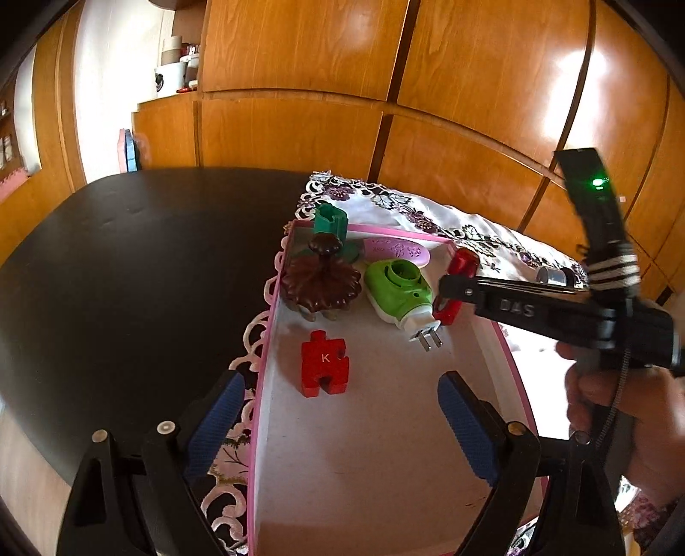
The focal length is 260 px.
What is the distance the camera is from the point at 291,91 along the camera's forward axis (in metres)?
0.370

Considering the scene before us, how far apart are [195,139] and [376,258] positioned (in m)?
0.502

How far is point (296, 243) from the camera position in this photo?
274mm

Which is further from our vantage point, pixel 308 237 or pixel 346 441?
pixel 308 237

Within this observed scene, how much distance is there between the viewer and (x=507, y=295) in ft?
0.364

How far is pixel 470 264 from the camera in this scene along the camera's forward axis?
0.196 m

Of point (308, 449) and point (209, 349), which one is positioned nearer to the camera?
point (308, 449)

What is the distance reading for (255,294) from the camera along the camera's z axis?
0.232 metres

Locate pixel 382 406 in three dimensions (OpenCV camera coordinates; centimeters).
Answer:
(3.0, 7.6, 17.2)

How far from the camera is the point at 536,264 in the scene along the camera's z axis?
1.260 ft

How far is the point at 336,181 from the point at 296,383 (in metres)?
0.374

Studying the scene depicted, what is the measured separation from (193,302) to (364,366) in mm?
162

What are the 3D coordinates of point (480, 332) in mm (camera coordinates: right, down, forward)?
(134, 32, 224)

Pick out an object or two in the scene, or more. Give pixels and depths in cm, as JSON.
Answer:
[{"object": "pink-rimmed tray", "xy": [511, 372], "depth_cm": 17.5}, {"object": "brown flower-shaped ornament", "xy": [321, 280], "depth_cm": 20.1}]

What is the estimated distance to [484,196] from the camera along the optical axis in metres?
0.480

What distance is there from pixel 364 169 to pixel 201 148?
36.2 centimetres

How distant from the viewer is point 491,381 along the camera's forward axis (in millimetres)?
195
